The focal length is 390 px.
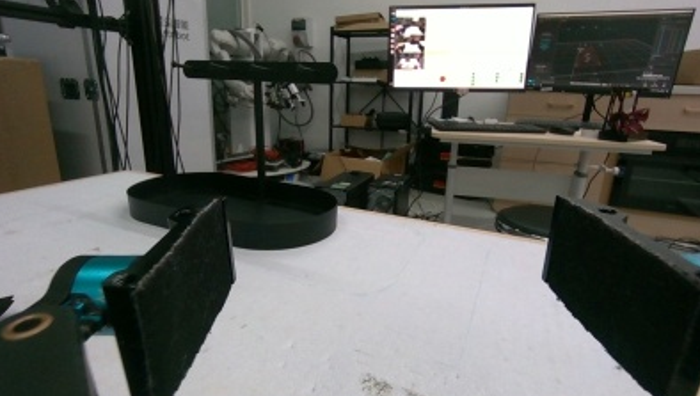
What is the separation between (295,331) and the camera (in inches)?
10.79

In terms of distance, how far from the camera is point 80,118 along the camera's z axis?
6.708 feet

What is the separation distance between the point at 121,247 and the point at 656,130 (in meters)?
2.577

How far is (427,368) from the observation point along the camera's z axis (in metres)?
0.241

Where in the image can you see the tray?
(231,206)

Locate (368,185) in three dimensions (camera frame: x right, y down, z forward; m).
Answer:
(0.091, -0.060, 1.898)

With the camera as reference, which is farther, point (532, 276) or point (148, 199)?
point (148, 199)

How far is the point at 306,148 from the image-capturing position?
3.623 m

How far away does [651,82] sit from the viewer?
1.508 metres

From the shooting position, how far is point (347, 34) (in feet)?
10.212

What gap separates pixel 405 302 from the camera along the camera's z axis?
1.031 ft

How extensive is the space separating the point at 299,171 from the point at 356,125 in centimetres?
60.5

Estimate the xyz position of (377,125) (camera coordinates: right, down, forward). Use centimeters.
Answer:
(22.5, -59.8, 318.5)

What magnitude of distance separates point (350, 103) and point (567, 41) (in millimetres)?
2105

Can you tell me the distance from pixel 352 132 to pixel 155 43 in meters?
2.370

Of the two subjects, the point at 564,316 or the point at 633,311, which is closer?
the point at 633,311

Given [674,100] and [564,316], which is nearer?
[564,316]

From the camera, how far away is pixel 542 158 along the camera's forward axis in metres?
2.389
